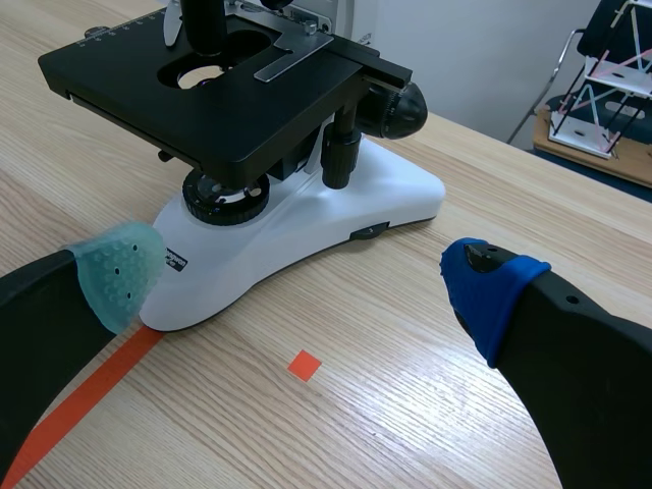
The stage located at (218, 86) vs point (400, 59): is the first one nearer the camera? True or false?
true
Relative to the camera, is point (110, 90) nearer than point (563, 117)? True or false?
true
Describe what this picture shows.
A black and white microscope stands on a light wood-grain table marked with orange-red tape, between two black gripper fingers with teal and blue tips, with a chair in the background.
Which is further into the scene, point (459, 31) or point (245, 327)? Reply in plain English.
That's point (459, 31).
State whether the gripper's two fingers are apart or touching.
apart
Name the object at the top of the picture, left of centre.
a microscope
